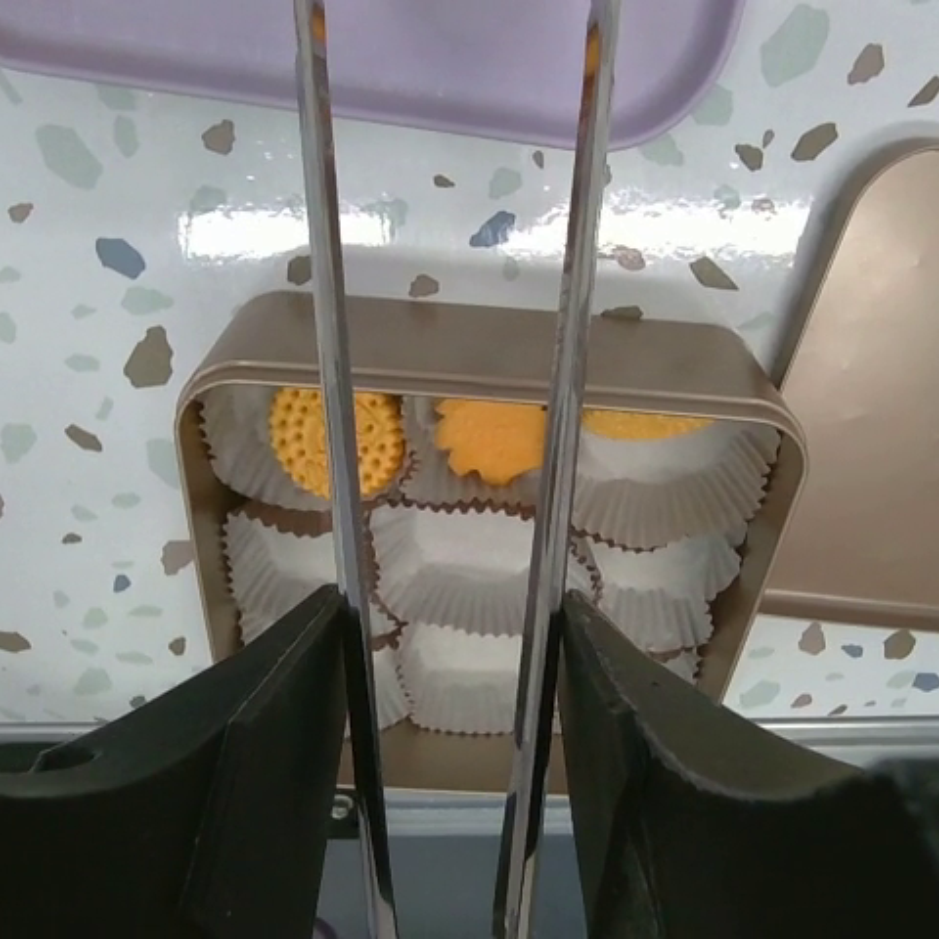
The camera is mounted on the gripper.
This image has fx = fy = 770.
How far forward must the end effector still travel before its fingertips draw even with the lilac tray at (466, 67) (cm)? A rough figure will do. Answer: Close to 15cm.
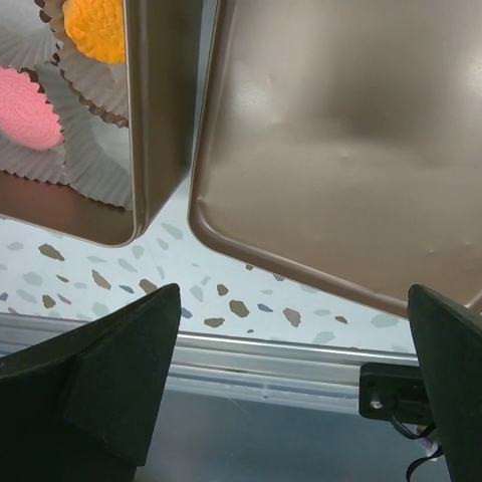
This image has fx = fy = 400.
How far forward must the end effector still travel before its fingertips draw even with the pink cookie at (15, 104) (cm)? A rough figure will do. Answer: Close to 11cm.
